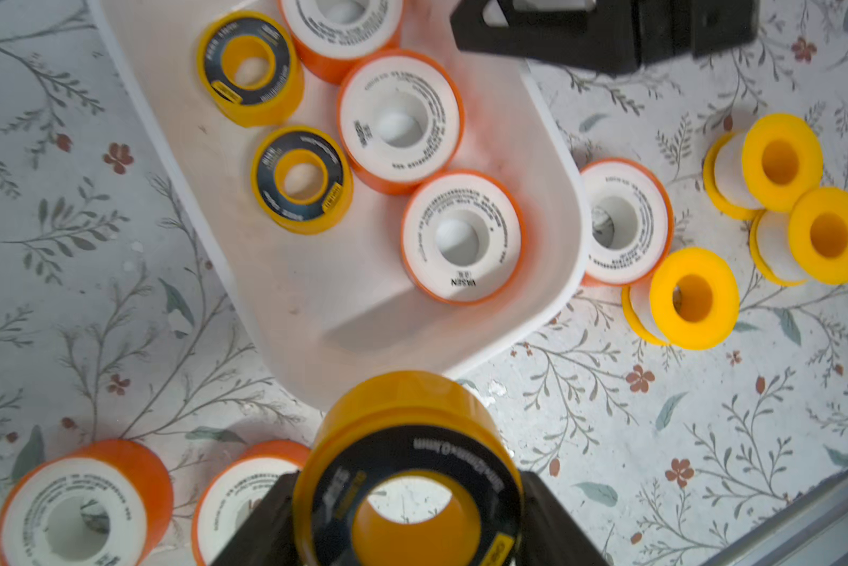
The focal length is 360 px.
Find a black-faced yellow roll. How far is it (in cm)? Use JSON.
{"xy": [407, 426], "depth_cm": 7.2}
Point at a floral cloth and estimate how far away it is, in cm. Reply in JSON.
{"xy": [87, 334], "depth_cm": 20.5}
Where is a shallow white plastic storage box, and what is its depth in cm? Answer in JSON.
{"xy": [340, 321], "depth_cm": 21.2}
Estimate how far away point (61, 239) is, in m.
0.206
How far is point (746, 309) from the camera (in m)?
0.242
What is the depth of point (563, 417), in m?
0.227
